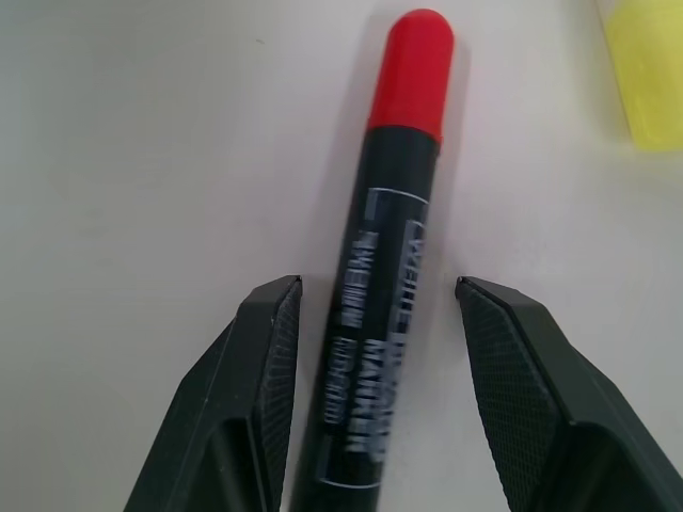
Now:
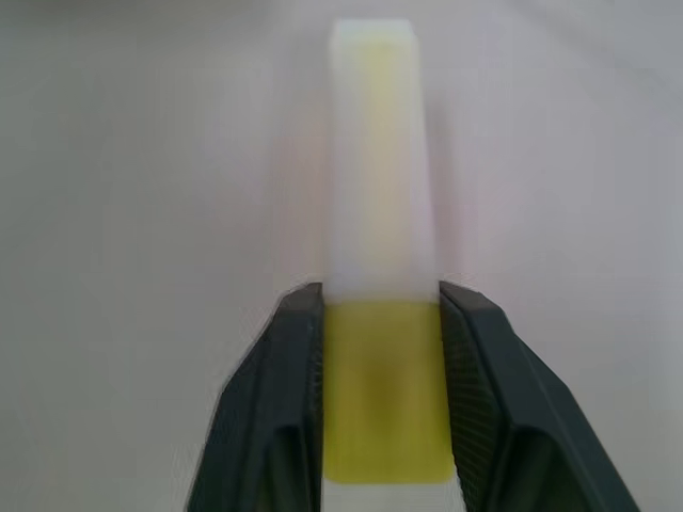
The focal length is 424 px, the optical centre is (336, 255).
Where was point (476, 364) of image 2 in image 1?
on the gripper
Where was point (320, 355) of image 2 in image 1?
on the gripper
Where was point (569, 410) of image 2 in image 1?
on the gripper
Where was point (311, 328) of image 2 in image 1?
on the gripper
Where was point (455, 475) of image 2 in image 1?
on the gripper
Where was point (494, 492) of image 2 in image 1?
on the gripper
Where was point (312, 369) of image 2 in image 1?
on the gripper
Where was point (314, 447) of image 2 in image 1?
on the gripper
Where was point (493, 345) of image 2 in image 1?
on the gripper
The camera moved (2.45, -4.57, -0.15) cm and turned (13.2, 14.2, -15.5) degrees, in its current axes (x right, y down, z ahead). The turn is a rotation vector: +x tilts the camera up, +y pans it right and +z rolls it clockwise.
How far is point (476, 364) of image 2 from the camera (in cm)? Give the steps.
Same point in image 1: it moves with the camera, so can't triangulate
Depth by eye ≈ 6.4 cm
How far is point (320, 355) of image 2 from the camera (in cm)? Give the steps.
Same point in image 1: it moves with the camera, so can't triangulate
Depth by eye ≈ 7.5 cm
